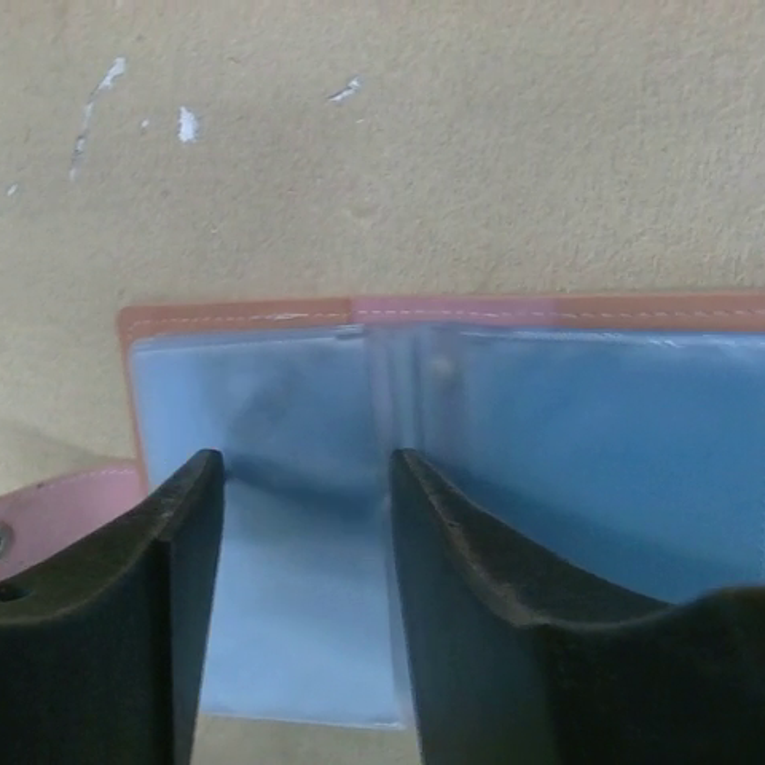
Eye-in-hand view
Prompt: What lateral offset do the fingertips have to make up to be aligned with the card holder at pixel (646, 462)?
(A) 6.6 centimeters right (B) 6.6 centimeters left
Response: A

